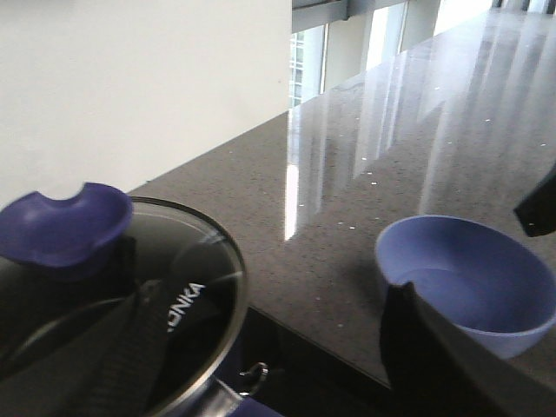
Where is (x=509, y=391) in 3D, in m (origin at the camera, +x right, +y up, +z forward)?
(0.037, -0.032, 0.068)

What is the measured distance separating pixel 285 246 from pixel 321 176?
6.70 inches

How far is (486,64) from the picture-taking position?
114.5 centimetres

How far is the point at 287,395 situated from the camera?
0.338 meters

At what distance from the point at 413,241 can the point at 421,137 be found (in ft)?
1.147

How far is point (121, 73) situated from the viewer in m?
0.505

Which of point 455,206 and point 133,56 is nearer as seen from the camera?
point 133,56

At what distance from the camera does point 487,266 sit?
42.3 cm

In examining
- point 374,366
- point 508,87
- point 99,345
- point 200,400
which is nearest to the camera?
point 99,345

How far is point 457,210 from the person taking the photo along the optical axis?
0.563 m

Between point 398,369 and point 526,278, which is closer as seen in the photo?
point 398,369

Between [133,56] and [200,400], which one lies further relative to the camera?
[133,56]

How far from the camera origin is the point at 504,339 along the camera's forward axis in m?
0.307

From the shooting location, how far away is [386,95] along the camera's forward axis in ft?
3.046

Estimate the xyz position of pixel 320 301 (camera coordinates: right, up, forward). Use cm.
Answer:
(4.1, -10.8, 42.3)

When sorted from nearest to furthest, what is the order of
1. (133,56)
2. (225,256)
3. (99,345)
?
1. (99,345)
2. (225,256)
3. (133,56)

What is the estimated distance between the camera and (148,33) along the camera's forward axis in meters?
0.519

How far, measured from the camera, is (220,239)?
258 millimetres

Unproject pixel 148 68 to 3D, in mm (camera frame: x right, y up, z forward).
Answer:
(-161, 153, 534)

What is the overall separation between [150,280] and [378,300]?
27.2 centimetres

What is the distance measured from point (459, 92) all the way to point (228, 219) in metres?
0.673

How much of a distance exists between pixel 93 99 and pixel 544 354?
0.515 meters

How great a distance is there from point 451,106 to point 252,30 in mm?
453
